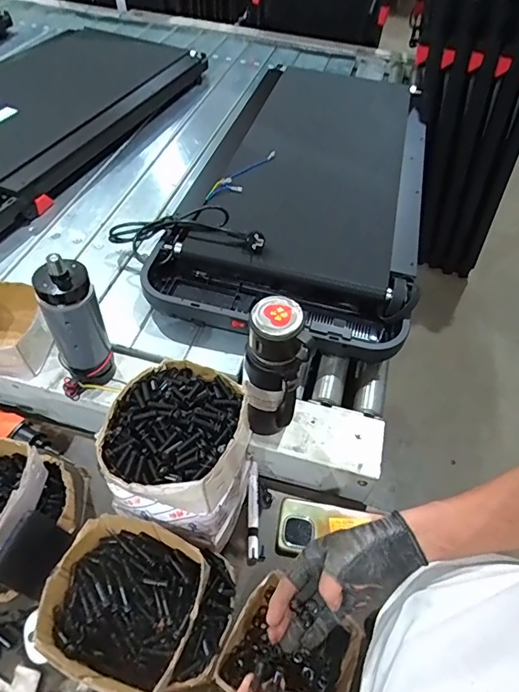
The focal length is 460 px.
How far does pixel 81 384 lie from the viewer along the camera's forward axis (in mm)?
682

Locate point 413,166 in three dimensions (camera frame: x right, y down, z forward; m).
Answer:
(0.379, -0.441, 1.127)

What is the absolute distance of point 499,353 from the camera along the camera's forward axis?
5.825ft

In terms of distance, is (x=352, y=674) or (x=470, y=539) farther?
(x=352, y=674)

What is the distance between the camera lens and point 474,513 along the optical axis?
44.3 cm

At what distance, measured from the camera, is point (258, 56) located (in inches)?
61.11

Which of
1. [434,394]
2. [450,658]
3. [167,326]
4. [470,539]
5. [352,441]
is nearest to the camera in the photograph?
[450,658]

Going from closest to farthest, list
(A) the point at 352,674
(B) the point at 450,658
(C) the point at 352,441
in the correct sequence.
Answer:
(B) the point at 450,658 < (A) the point at 352,674 < (C) the point at 352,441

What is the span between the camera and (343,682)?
52.0 centimetres

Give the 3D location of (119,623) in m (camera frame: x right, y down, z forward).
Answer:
(-0.154, 0.304, 0.503)

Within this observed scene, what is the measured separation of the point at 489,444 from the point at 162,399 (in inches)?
56.37

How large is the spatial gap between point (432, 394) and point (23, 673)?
1.42 metres

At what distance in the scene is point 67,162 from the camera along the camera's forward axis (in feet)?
3.35

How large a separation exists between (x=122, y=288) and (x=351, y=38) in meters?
1.34

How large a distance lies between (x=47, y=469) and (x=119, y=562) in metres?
0.20

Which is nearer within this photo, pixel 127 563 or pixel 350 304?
pixel 127 563

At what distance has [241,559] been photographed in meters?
0.65

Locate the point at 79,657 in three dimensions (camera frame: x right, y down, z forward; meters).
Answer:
(-0.189, 0.327, 0.482)

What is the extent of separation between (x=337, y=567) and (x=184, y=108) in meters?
1.30

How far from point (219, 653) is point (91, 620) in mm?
148

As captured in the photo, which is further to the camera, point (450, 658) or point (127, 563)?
point (127, 563)

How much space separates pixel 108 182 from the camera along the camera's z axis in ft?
3.62

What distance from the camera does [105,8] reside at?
1723 mm
